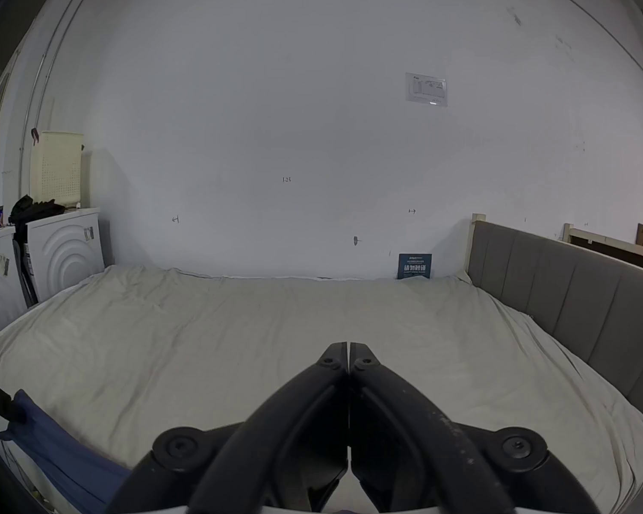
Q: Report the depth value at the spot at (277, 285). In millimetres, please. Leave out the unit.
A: 1056
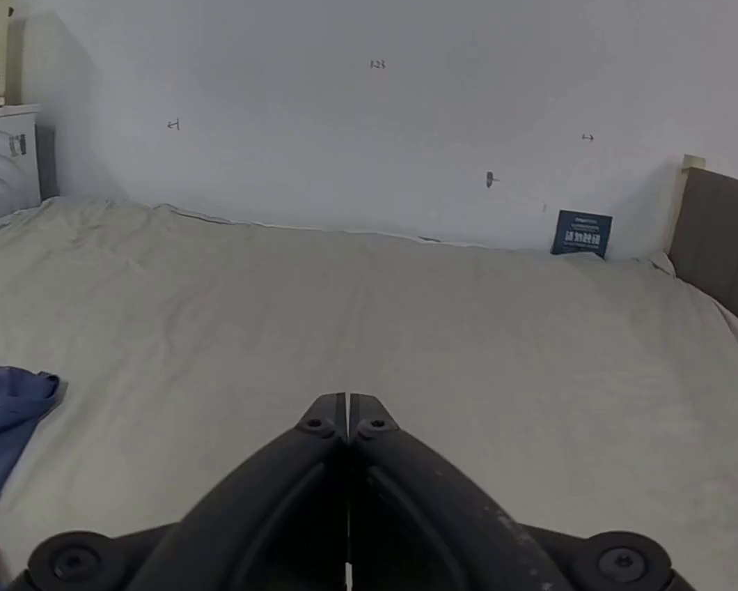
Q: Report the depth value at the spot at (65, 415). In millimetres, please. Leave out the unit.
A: 356
